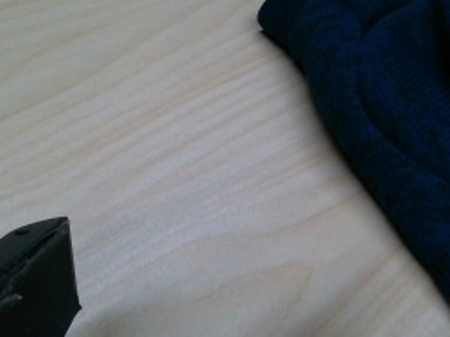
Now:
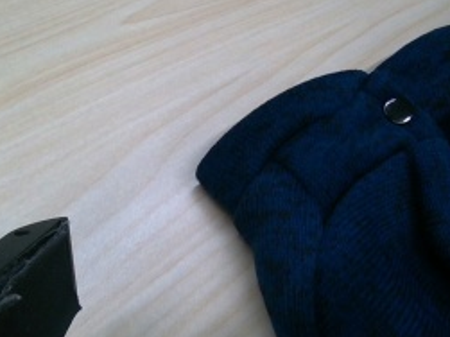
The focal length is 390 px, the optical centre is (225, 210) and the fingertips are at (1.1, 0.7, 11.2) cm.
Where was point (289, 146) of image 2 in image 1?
out of view
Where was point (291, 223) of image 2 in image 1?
[337, 22]
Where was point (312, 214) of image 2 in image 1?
[354, 18]
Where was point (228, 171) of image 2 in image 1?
[285, 4]
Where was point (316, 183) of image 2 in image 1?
[356, 2]
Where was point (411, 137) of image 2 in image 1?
out of view
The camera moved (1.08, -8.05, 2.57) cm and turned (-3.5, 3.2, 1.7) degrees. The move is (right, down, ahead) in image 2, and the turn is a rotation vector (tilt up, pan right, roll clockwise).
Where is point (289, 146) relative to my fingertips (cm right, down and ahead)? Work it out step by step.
Same point in image 1: out of view, so can't triangulate
Estimated depth: about 12.3 cm
Right of the camera = (x - centre x) * depth / focal length = (289 - 225) * 12.3 / 390 = 2.0 cm
Down from the camera = (y - centre y) * depth / focal length = (146 - 210) * 12.3 / 390 = -2.0 cm
From the fingertips = (right, down, depth) - fingertips = (2.0, -2.0, 12.3) - (1.1, 0.7, 11.2) = (0.9, -2.7, 1.1) cm
If I closed now, would that point be between the fingertips? no
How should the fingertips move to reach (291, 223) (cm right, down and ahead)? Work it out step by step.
Same point in image 1: (337, 22)
Lens distortion: small
Corrected for the turn = (337, 22) rotated by (3.5, -3.2, -1.7) degrees = (311, -8)
Disparity in y = -8 - 223 = -231 px
Pixels from centre = -8 - 210 = -218 px
Depth = (focal length * move down - pixels from centre * move ahead) / disparity = (390 * (-8.05) - (-218) * 2.57) / (-231) = (-3139.5 - (-560.26)) / (-231) = -2579.24 / (-231) = 11.2 cm
Right of the camera = (x - centre x) * depth / focal length = (291 - 225) * 11.2 / 390 = 1.9 cm
Down from the camera = (y - centre y) * depth / focal length = (223 - 210) * 11.2 / 390 = 0.4 cm
From the fingertips = (right, down, depth) - fingertips = (1.9, 0.4, 11.2) - (1.1, 0.7, 11.2) = (0.8, -0.3, 0.0) cm
If I closed now, would that point be between the fingertips? yes
